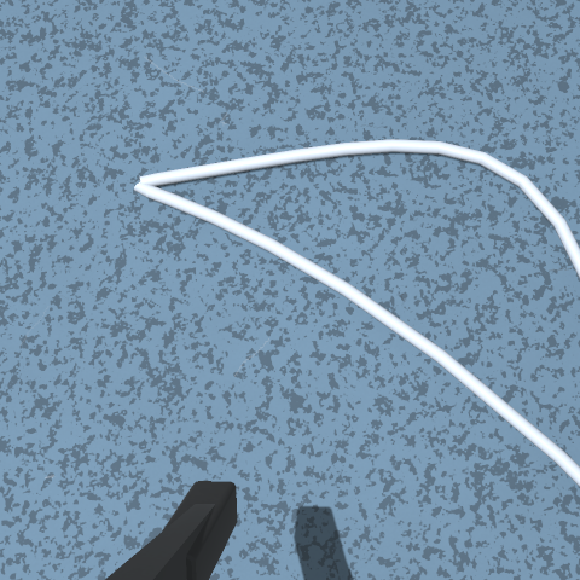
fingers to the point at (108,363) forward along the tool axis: 7 cm
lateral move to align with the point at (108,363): Left: 9 cm
